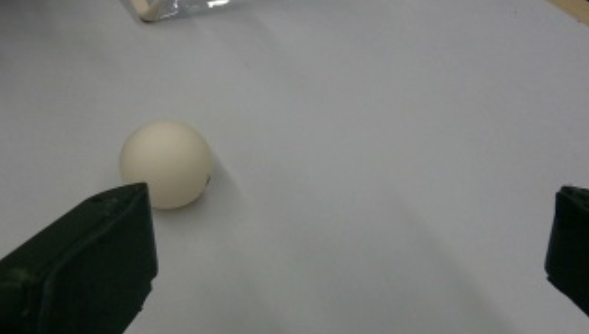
Determine whether the surface at <584, 264> or the surface at <246, 118> is closer to the camera.
(1) the surface at <246, 118>
(2) the surface at <584, 264>
2
The surface at <215, 150> is how far from the camera?
(1) 219 mm
(2) 46 mm
(3) 21 mm
(4) 100 mm
1
What's the z-distance of the surface at <438, 327> from the camera?
(1) 256 mm
(2) 169 mm
(3) 386 mm
2
camera to the surface at <71, 254> distance pls
(1) 62 mm
(2) 159 mm
(3) 255 mm
(4) 99 mm
1
what is distance between the surface at <189, 174> and the surface at <215, 150>
(1) 162 mm
(2) 22 mm
(3) 43 mm
(4) 84 mm
3
Is the surface at <215, 90> in front of the surface at <189, 174>, as seen from the camera?
(1) No
(2) Yes
1
